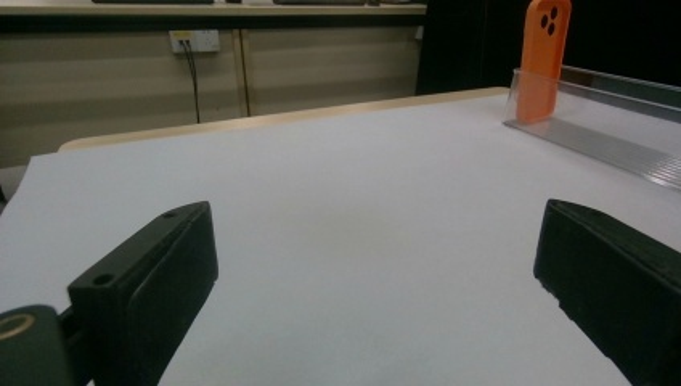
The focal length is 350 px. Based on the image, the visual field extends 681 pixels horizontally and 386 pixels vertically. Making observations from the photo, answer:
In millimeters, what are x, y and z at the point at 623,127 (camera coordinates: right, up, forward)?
(295, 67, 358)

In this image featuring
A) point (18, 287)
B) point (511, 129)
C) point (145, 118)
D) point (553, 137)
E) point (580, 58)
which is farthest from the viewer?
point (145, 118)

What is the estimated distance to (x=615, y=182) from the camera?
346 millimetres

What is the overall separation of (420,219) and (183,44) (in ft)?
4.287

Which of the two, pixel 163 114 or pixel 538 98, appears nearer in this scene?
pixel 538 98

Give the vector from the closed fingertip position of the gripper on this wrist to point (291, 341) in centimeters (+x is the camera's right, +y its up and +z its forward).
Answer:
(-3.6, -7.1, 6.8)

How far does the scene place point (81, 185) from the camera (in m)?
0.302

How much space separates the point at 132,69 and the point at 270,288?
1.333m

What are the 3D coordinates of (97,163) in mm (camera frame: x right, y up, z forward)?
(-239, 29, 340)

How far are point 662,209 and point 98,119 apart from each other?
1.523 metres

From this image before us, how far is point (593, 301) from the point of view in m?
0.076

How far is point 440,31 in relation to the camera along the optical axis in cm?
138.7

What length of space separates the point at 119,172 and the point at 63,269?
0.132 meters

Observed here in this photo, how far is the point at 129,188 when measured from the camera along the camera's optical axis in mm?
300

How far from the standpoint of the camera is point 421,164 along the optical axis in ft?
1.192

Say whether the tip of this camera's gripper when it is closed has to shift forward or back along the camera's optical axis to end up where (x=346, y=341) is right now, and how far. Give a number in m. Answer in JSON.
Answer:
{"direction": "forward", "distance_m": 0.069}

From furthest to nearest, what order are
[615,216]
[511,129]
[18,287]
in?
1. [511,129]
2. [615,216]
3. [18,287]

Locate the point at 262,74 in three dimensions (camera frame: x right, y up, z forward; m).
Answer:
(-0.332, 0.507, 1.496)

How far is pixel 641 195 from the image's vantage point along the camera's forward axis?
32.4cm

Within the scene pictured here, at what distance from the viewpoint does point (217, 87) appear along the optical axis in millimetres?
1420

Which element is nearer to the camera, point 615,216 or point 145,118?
point 615,216

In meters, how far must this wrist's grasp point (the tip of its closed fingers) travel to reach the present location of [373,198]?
0.192

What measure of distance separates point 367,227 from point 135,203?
18.9 centimetres

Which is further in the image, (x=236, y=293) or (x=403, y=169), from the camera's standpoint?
(x=403, y=169)

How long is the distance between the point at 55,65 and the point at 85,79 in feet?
0.280

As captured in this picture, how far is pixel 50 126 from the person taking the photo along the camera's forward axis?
1189 millimetres

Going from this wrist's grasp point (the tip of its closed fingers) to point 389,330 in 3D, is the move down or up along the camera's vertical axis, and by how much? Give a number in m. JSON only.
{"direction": "down", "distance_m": 0.068}
